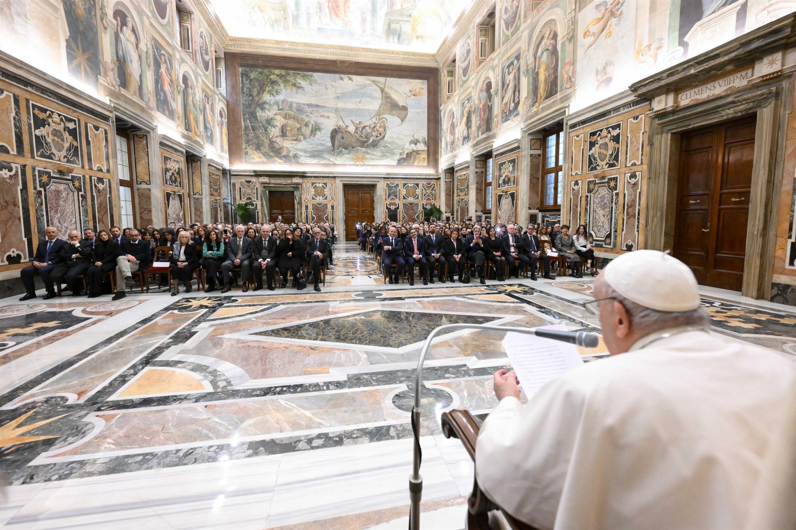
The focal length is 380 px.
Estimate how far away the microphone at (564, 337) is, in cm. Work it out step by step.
Edge pixels: (534, 332), (598, 341)
Real size across the line of sight ≈ 19.4 cm
Apparent size = √((598 − 534)² + (341 − 332)²) = 65 px
Depth = focal length × real size ÷ apparent size = 380 × 19.4 ÷ 65 = 113.4 cm
